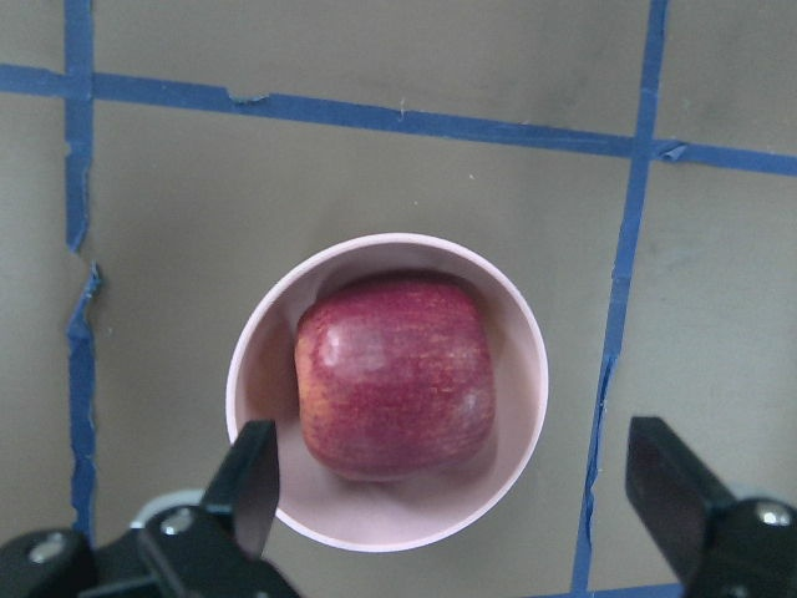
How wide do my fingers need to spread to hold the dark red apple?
0.071 meters

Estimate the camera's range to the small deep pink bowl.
0.238 meters

